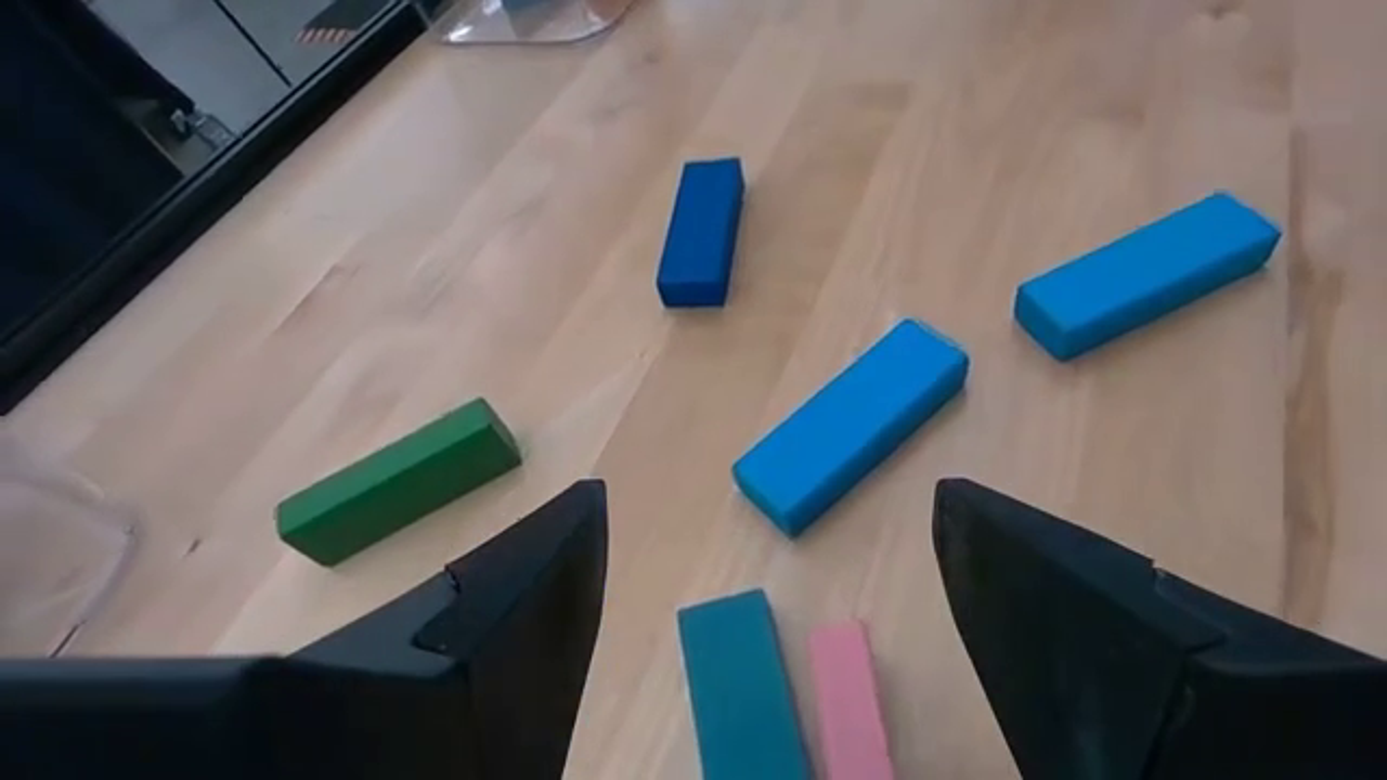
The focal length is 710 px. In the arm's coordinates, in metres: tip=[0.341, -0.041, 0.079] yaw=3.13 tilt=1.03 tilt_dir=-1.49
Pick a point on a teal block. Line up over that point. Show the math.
Teal block: at (740, 681)
Going straight down, the gripper lands at: (795, 673)
Offset right in the image ≈ -0.013 m
Offset up in the image ≈ -0.002 m
Image right, in the arm's axes = (cos(yaw), sin(yaw)) = (cos(3.13), sin(3.13)) = (-1.000, 0.012)
Image up, in the arm's axes = (-sin(yaw), cos(yaw)) = (-0.012, -1.000)
Move = offset right · image right + offset up · image up = -0.013 · (-1.000, 0.012) + (-0.002) · (-0.012, -1.000) = (0.013, 0.002) m
Target = tip + move = (0.341, -0.041) + (0.013, 0.002) = (0.354, -0.039) m
Length of the move = √(0.013² + 0.002²) = 0.013 m
Lined up before the move (within 0.02 m)? 0.013 < 0.02, so yes
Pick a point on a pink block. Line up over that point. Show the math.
Pink block: at (848, 698)
Going straight down, the gripper lands at: (795, 673)
Offset right in the image ≈ 0.012 m
Offset up in the image ≈ -0.011 m
Image right, in the arm's axes = (cos(yaw), sin(yaw)) = (cos(3.13), sin(3.13)) = (-1.000, 0.012)
Image up, in the arm's axes = (-sin(yaw), cos(yaw)) = (-0.012, -1.000)
Move = offset right · image right + offset up · image up = 0.012 · (-1.000, 0.012) + (-0.011) · (-0.012, -1.000) = (-0.012, 0.011) m
Target = tip + move = (0.341, -0.041) + (-0.012, 0.011) = (0.329, -0.030) m
Length of the move = √((-0.012)² + 0.011²) = 0.016 m
Lined up before the move (within 0.02 m)? 0.016 < 0.02, so yes
